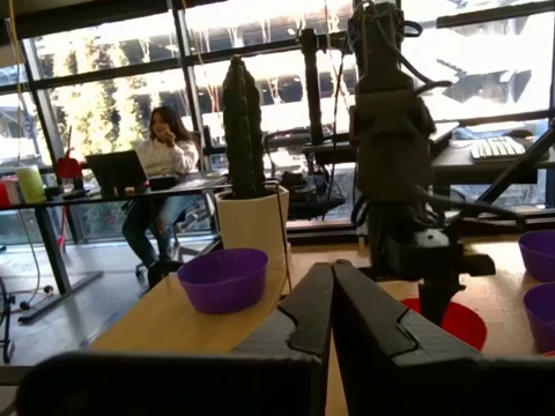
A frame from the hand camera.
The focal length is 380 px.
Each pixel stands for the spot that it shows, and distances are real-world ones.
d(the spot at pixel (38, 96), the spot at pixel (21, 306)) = 2.00 metres
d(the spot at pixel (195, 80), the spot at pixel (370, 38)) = 3.19 metres
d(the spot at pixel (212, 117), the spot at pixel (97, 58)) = 1.15 metres
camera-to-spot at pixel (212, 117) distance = 3.37 metres
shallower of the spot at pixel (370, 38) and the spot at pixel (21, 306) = the spot at pixel (370, 38)
